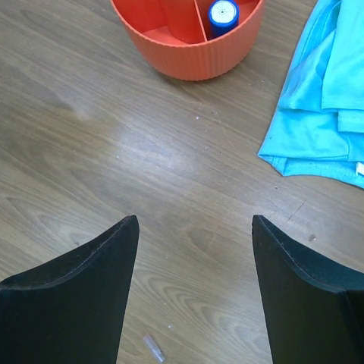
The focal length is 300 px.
Q1. Which is more close to camera, the spot at <293, 253> or the spot at <305, 180>?
A1. spot at <293, 253>

Q2. I'd like the distance from the camera to the spot at <236, 333>. (in metres)
A2. 0.318

Q3. The spot at <237, 226> to the spot at <236, 333>, how far (metres)?
A3. 0.116

Q4. Compute the depth of the spot at <20, 126> in camera coordinates. (in metres)
A4. 0.381

Q5. Who is nearer to the camera, the spot at <237, 226> or the spot at <42, 56>?
A5. spot at <237, 226>

Q6. Camera-to-spot at <162, 333> range (metres)?
A6. 0.330

